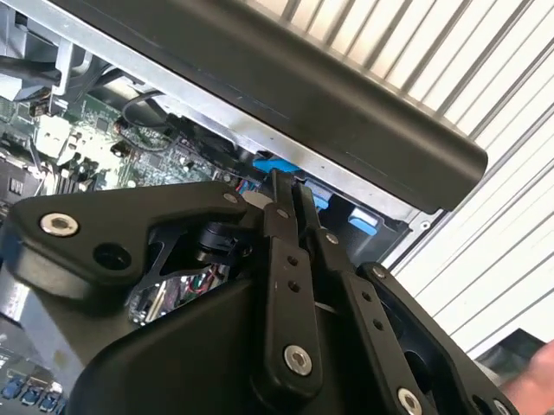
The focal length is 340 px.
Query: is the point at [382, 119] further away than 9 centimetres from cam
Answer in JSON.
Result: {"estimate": true}
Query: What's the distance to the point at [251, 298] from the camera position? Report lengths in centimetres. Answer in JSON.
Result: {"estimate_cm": 8.5}
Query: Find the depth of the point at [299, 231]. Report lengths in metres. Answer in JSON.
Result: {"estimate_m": 0.136}
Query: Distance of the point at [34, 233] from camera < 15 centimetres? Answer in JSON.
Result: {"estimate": true}
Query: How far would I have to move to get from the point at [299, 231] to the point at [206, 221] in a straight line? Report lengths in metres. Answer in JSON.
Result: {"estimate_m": 0.044}
